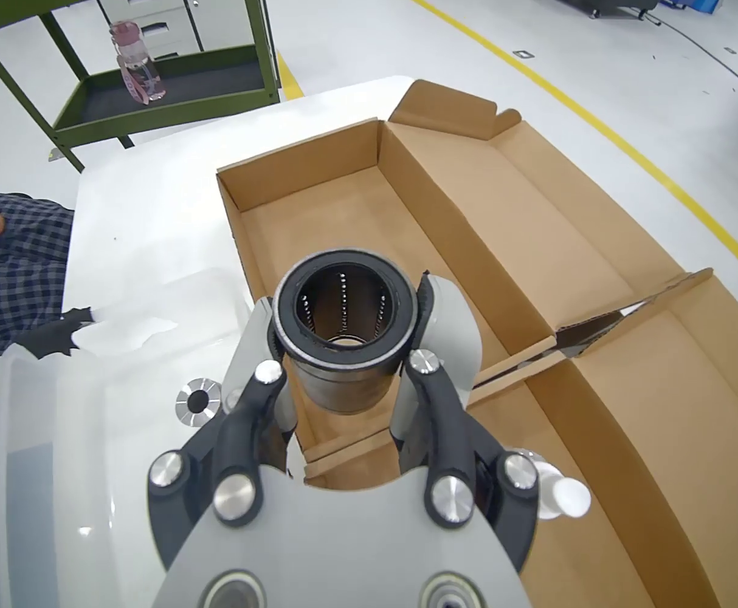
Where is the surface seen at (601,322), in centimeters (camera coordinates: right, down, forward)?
(16.7, 1.3, 21.0)

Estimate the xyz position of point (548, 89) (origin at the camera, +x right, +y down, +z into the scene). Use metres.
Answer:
(1.009, -1.209, 1.568)

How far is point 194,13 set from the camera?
1269mm

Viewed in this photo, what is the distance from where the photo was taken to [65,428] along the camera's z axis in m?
0.250

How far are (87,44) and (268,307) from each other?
3379 mm

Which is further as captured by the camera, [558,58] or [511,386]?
[558,58]

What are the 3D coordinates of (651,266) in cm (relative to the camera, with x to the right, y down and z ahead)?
(33.3, -4.3, 33.5)

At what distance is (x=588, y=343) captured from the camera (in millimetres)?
213

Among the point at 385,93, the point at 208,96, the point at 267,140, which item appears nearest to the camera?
the point at 267,140

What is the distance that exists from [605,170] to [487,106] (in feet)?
4.285

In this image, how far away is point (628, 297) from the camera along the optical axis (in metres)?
0.318

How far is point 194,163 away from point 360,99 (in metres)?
0.291

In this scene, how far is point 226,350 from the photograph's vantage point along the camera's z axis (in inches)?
11.52

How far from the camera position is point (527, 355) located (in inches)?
8.64

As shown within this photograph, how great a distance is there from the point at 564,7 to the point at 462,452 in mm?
3656

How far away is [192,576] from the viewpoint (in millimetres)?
45

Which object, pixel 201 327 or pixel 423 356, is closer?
pixel 423 356

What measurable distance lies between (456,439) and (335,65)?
2.199 metres

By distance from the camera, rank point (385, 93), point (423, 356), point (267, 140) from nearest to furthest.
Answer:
1. point (423, 356)
2. point (267, 140)
3. point (385, 93)

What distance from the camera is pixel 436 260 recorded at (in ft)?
1.093

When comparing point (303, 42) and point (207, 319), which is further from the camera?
point (303, 42)

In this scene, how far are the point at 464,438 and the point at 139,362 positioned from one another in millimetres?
332

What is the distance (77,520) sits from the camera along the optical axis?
0.222m
